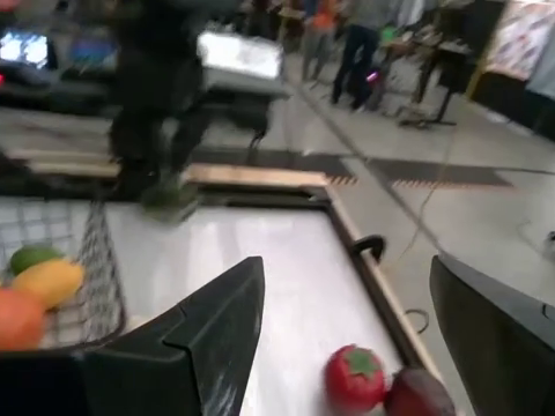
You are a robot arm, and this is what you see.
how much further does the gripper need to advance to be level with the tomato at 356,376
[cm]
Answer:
20.8
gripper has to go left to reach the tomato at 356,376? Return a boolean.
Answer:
false
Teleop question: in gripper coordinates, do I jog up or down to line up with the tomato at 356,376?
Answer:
down
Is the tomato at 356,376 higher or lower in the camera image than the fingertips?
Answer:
lower
